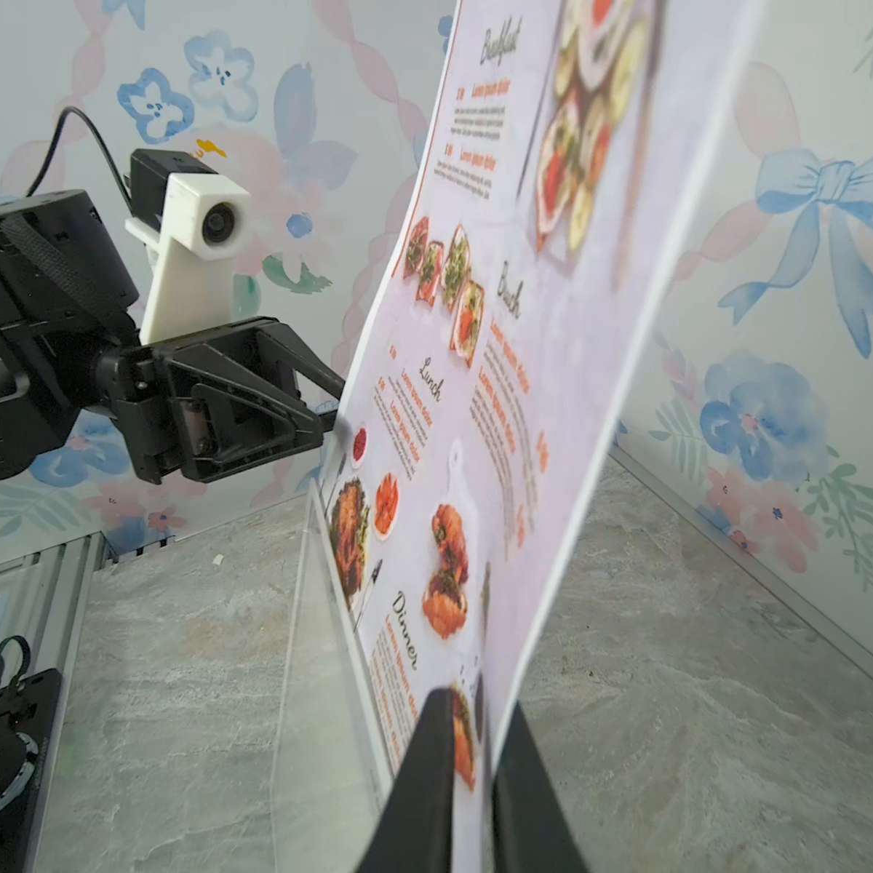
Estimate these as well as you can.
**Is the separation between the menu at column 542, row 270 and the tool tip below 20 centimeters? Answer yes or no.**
Yes.

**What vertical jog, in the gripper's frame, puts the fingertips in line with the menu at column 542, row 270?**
Up by 7.2 centimeters.

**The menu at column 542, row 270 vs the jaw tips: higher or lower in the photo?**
Higher.

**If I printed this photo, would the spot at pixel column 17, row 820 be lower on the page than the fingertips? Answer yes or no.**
Yes.

